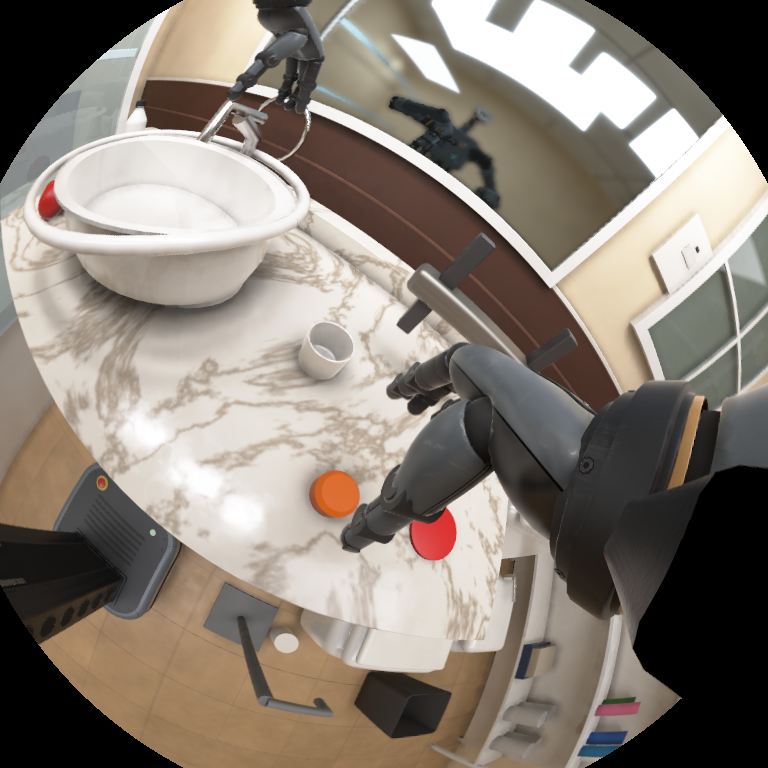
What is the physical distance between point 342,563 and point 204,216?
0.62m

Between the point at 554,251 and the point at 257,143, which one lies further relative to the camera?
the point at 554,251

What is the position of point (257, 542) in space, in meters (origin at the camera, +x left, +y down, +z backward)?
(0.133, 0.166, -0.216)

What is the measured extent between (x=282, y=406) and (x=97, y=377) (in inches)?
10.11

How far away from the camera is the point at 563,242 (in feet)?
1.68

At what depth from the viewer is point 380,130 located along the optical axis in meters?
0.46

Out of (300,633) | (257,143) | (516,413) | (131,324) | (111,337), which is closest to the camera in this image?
(516,413)

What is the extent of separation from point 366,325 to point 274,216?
26.6 cm

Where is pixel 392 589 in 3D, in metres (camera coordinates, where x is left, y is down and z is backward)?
(-0.011, 0.262, -0.261)

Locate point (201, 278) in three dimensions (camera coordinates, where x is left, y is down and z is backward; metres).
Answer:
(0.213, -0.123, -0.235)

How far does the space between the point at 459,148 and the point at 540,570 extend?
197.3 cm

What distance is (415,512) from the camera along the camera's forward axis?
9.7 centimetres

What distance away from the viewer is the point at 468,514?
0.39m

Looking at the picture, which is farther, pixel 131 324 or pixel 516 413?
pixel 131 324

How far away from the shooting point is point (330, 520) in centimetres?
27.4

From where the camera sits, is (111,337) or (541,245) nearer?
(111,337)

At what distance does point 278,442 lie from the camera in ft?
0.95

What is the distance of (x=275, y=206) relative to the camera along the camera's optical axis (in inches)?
10.98

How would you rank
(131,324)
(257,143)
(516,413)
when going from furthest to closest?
(257,143)
(131,324)
(516,413)

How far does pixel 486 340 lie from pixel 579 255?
51.8cm

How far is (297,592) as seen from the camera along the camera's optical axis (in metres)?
0.21

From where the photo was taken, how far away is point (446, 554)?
32.1 centimetres

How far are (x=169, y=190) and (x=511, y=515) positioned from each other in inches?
40.71
